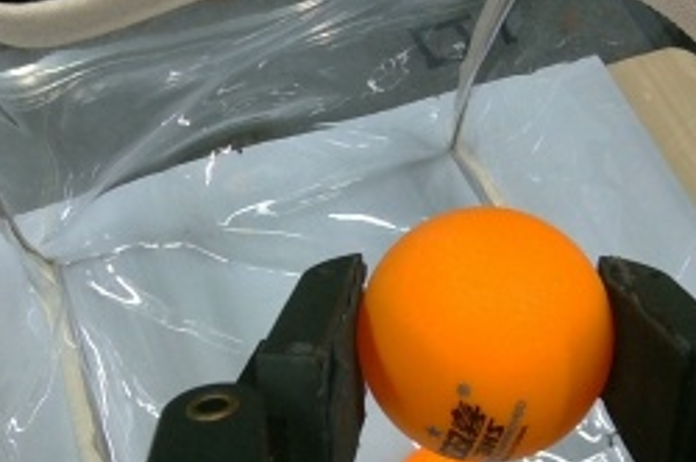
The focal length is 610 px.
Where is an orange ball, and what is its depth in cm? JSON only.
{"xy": [485, 313], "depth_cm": 7.9}
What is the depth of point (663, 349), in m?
0.075
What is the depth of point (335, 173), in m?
0.345
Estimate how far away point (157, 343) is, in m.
0.298
